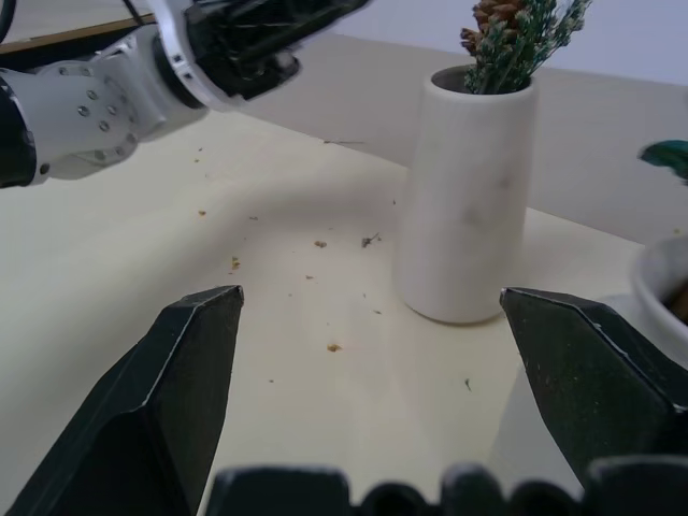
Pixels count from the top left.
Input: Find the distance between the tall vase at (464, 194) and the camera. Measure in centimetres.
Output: 21.5
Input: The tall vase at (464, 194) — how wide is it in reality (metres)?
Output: 0.067
